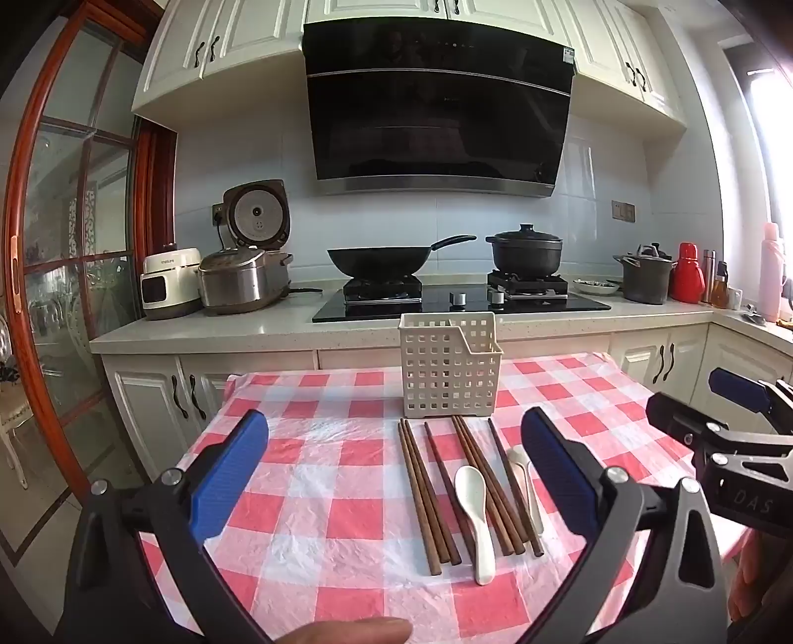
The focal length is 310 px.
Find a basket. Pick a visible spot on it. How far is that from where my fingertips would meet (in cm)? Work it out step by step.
Where the fingertips would meet: pixel (394, 406), depth ≈ 13.1 cm
Basket: pixel (450, 351), depth ≈ 42.5 cm
Ahead = object depth − fingertip depth = 42.5 − 13.1 = 29.4 cm
Right of the fingertips ≈ 7.7 cm
Down from the fingertips ≈ 0.1 cm
Distance = √(ahead² + right² + down²) = √(29.4² + 7.7² + 0.1²) = 30.4 cm
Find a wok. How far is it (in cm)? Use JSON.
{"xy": [392, 262], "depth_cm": 80.2}
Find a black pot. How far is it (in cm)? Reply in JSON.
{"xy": [527, 253], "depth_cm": 81.8}
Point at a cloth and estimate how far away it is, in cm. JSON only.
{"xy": [320, 537], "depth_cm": 24.4}
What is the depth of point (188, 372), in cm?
65.5
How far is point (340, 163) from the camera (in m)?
0.945
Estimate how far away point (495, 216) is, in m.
1.154
